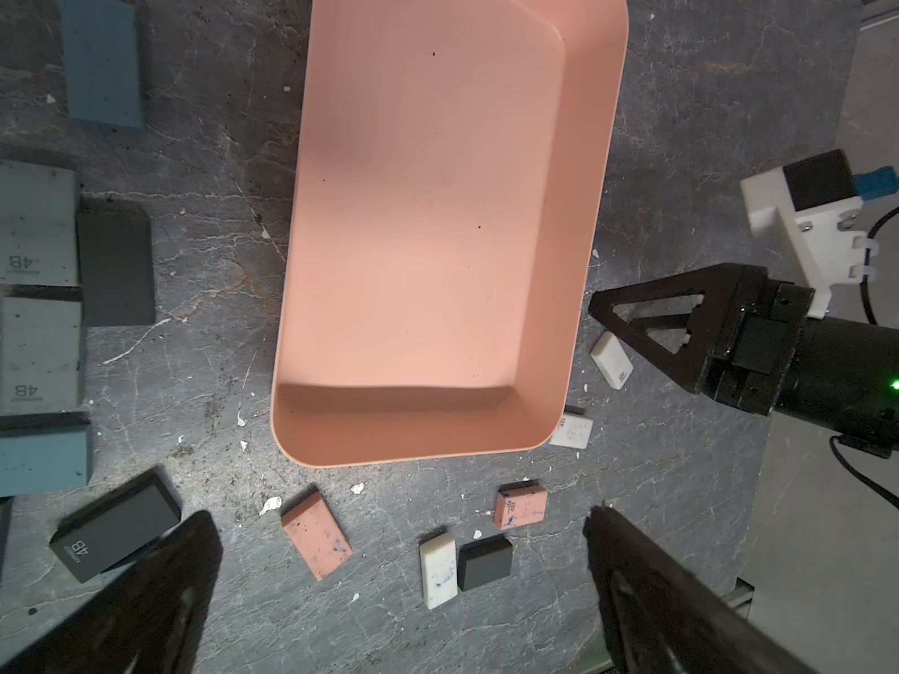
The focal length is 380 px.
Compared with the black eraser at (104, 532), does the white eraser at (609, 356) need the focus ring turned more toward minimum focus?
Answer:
no
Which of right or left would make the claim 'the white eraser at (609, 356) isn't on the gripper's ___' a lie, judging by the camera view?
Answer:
right
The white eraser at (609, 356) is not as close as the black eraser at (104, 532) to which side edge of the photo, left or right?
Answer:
left
